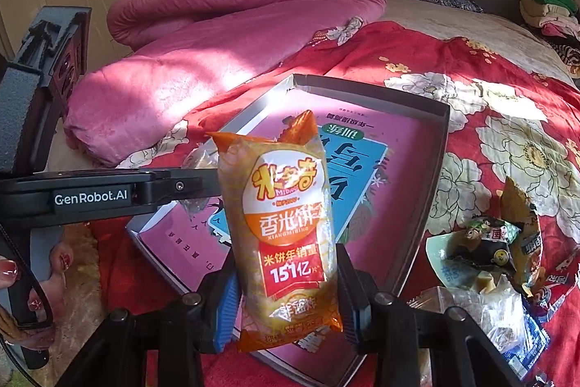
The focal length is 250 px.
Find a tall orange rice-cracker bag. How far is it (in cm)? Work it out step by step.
Pixel: (274, 185)
Edge pixels: (231, 237), (331, 224)
Apparent size = sqrt((331 - 231)^2 + (237 - 224)^2) = 101 px
Real size ≈ 3.9 cm
Depth = focal length * real size / apparent size = 250 * 3.9 / 101 = 9.7 cm
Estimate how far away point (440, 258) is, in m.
0.14
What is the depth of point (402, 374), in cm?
4.4
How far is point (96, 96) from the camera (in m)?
0.29
